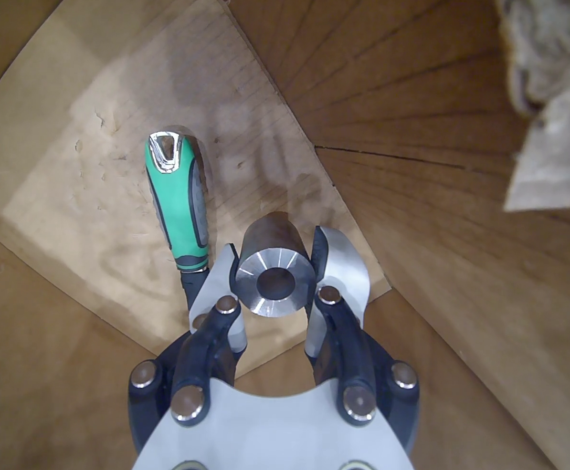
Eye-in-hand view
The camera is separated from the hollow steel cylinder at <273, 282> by 10.2 centimetres.
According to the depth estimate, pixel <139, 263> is 17.2 centimetres from the camera.
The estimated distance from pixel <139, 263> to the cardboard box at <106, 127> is 9.5 centimetres.
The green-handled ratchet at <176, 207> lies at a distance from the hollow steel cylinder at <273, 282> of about 7.4 centimetres.
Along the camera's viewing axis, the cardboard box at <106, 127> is 13.3 centimetres out.
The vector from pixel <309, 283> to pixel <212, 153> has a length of 10.5 centimetres.
